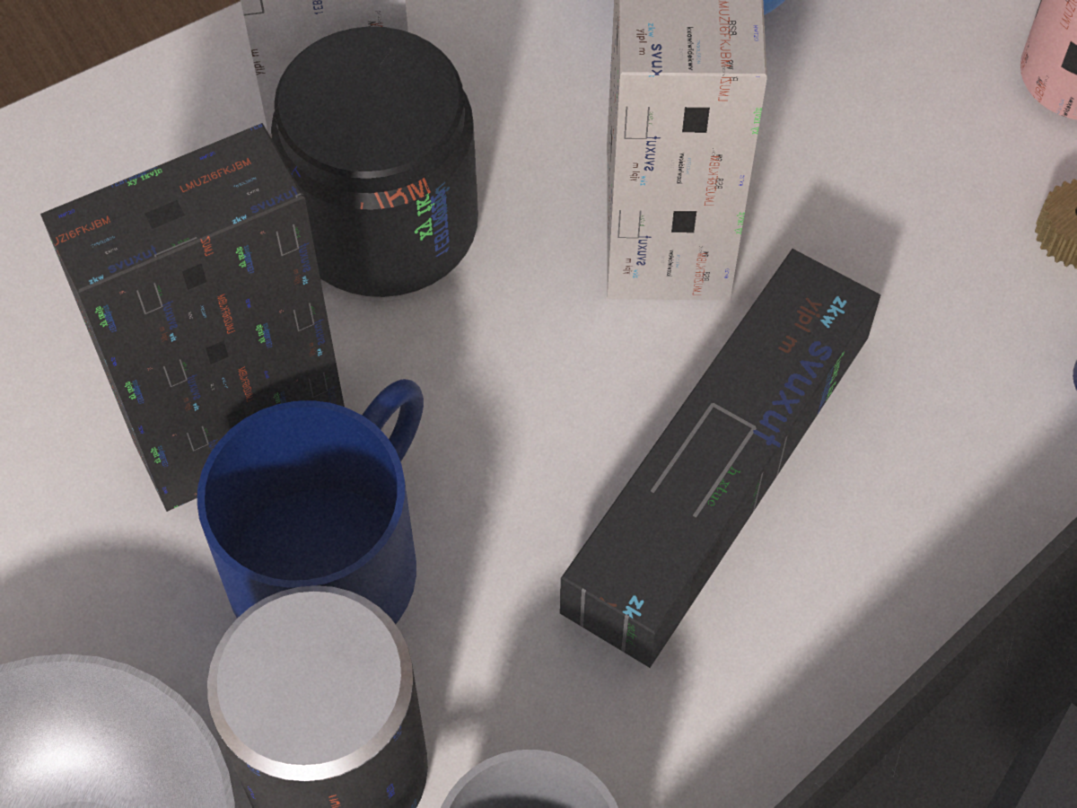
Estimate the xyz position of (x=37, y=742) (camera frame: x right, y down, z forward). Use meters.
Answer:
(-0.202, 0.136, 0.764)

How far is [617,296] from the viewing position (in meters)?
0.88

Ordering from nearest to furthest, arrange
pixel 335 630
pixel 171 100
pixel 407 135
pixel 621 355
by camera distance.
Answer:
pixel 335 630 < pixel 407 135 < pixel 621 355 < pixel 171 100

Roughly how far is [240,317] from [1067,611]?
0.37 metres

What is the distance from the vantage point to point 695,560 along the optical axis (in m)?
0.78

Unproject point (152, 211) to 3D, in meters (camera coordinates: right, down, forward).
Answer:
(-0.140, -0.070, 0.688)

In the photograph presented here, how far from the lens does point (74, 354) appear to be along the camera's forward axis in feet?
2.85

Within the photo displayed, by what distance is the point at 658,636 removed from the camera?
773 millimetres

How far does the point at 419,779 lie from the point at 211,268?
0.711 feet

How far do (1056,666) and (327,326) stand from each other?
1.101 feet

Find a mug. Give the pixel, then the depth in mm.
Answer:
(314, 501), 829 mm

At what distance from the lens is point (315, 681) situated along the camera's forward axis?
0.68m

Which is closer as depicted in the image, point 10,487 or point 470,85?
point 10,487

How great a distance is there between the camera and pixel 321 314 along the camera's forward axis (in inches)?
29.97

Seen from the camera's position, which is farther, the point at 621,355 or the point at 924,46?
the point at 924,46

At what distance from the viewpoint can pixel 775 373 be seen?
819 millimetres

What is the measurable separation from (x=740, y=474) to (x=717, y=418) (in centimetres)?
2.8

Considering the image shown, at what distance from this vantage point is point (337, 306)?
2.893 ft
